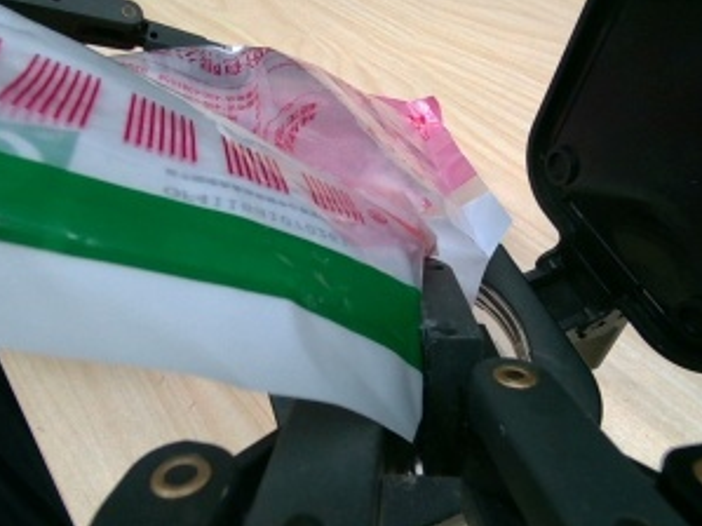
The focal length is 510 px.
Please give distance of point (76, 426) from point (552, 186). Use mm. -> 213 mm
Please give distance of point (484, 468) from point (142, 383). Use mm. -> 193 mm
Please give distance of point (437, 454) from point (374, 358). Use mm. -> 20 mm
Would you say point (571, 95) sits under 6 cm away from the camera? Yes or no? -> No
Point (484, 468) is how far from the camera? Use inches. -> 2.9 in
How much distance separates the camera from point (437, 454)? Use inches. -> 3.2 in
